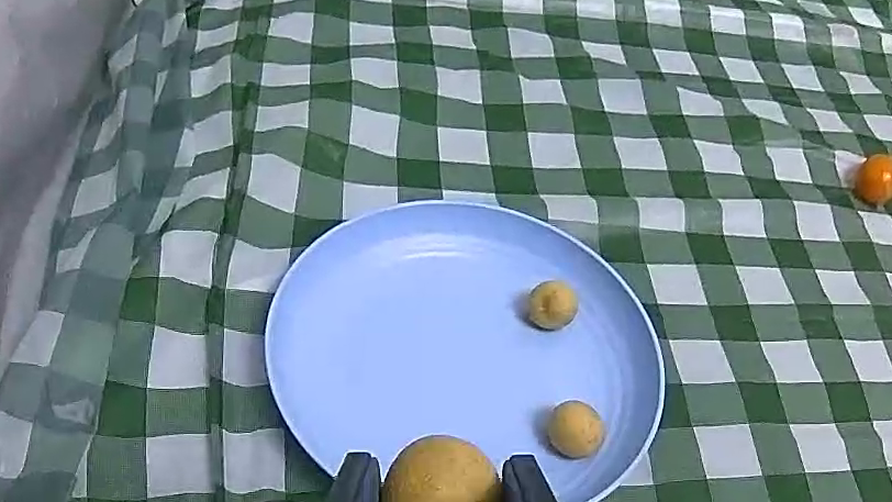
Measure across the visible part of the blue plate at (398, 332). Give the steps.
True size ≈ 19.8 cm
Edges: (267, 319), (663, 374)
Apparent size = √((663 − 267)² + (374 − 319)²) = 400 px
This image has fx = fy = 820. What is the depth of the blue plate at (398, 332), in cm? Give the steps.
Depth = focal length × true size / apparent size = 820 × 19.8 / 400 = 40.6 cm
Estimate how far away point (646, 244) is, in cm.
49.2
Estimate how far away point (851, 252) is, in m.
0.51
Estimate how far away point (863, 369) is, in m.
0.45
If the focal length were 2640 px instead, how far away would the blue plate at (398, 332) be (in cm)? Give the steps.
Depth = focal length × true size / apparent size = 2640 × 19.8 / 400 = 130.7 cm
